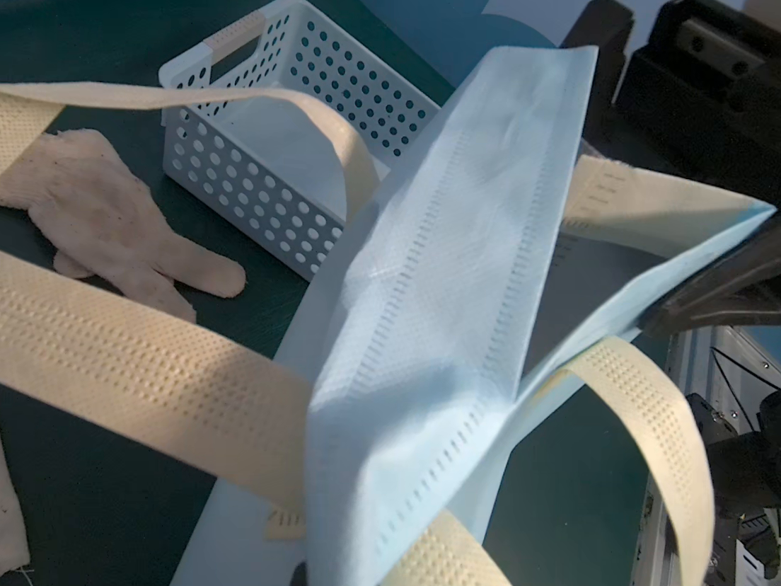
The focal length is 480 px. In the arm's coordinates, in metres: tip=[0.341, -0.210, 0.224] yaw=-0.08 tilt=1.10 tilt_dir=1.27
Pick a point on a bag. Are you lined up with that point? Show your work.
Bag: pixel (405, 401)
Where the gripper would land if lowered straight down: (344, 569)
Offset right in the image ≈ -0.001 m
Offset up in the image ≈ 0.022 m
Image right, in the arm's axes = (cos(yaw), sin(yaw)) = (cos(-0.08), sin(-0.08)) = (0.997, -0.080)
Image up, in the arm's axes = (-sin(yaw), cos(yaw)) = (0.080, 0.997)
Move = offset right · image right + offset up · image up = -0.001 · (0.997, -0.080) + 0.022 · (0.080, 0.997) = (0.001, 0.022) m
Target = tip + move = (0.341, -0.210) + (0.001, 0.022) = (0.342, -0.188) m
Distance to move = √(0.001² + 0.022²) = 0.022 m
Lined up (within 0.02 m)? 0.022 ≥ 0.02, so no
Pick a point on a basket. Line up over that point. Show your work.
Basket: pixel (250, 157)
Where the gripper would land if lowered straight down: (344, 569)
Offset right in the image ≈ -0.014 m
Offset up in the image ≈ 0.251 m
Image right, in the arm's axes = (cos(yaw), sin(yaw)) = (cos(-0.08), sin(-0.08)) = (0.997, -0.080)
Image up, in the arm's axes = (-sin(yaw), cos(yaw)) = (0.080, 0.997)
Move = offset right · image right + offset up · image up = -0.014 · (0.997, -0.080) + 0.251 · (0.080, 0.997) = (0.006, 0.251) m
Target = tip + move = (0.341, -0.210) + (0.006, 0.251) = (0.347, 0.041) m
Distance to move = √(0.006² + 0.251²) = 0.251 m
Lined up already (within 0.02 m)? 0.251 ≥ 0.02, so no
